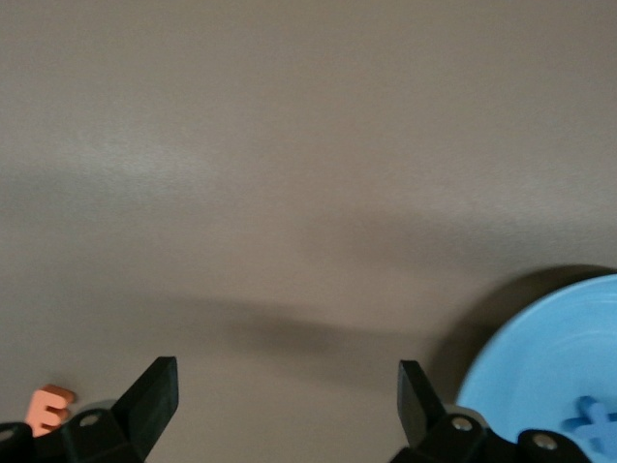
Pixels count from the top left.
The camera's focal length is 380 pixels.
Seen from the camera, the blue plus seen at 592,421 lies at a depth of 22.0 cm.
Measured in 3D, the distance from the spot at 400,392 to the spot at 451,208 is 12.1 cm.
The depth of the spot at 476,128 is 22.0 cm.
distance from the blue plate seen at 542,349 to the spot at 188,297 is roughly 21.7 cm
